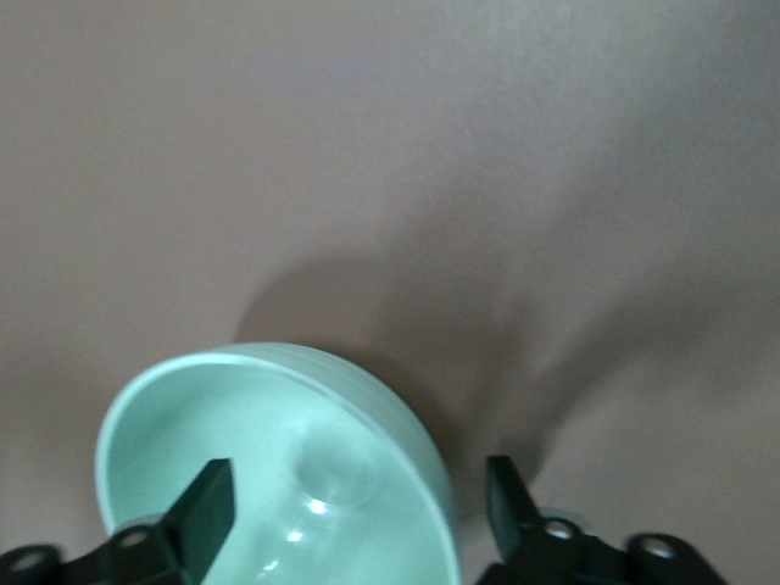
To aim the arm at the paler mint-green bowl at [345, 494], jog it 8 mm to the left and 23 mm down.
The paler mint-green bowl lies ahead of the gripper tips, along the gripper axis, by 22 mm.
